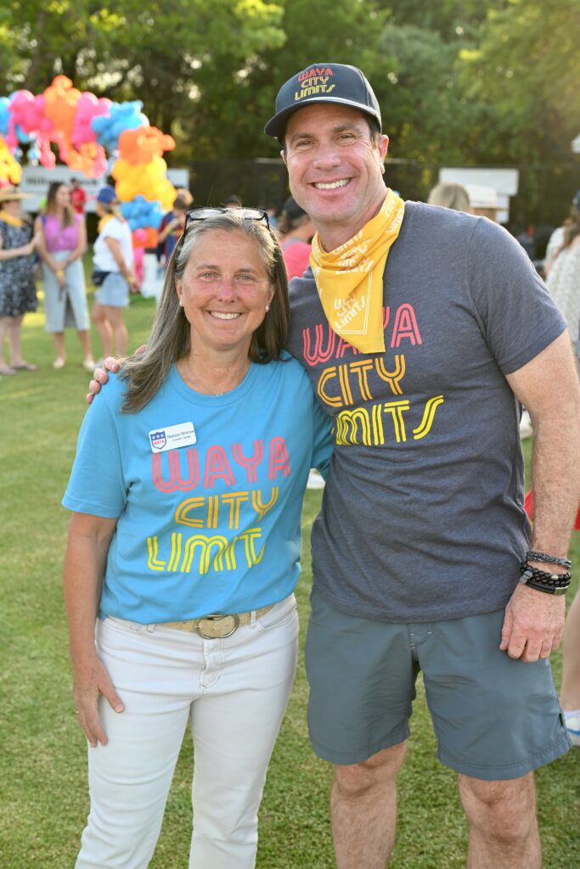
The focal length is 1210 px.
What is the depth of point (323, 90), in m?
1.886
